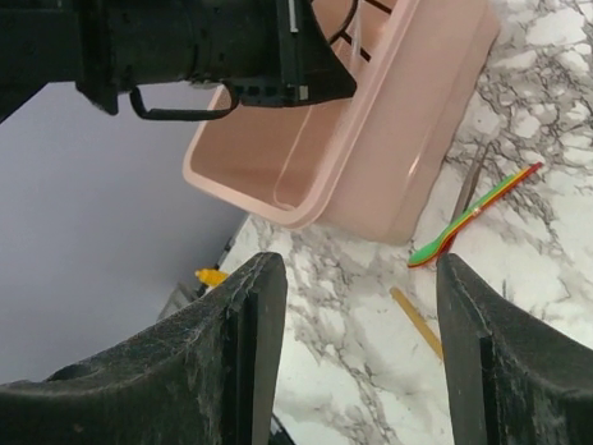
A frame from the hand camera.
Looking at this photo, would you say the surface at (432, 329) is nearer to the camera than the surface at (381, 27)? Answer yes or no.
yes
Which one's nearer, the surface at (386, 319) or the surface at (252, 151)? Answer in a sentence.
The closer one is the surface at (386, 319).
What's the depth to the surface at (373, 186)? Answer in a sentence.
The depth is 44.4 centimeters.
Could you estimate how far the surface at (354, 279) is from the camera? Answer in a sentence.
The camera is 54.6 centimeters from the surface at (354, 279).
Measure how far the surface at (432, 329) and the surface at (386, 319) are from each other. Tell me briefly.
Just about 5.2 centimeters.
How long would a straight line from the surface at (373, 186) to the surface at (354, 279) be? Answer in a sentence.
They're about 13.3 centimeters apart.
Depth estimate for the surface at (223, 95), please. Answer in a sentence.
The camera is 56.1 centimeters from the surface at (223, 95).
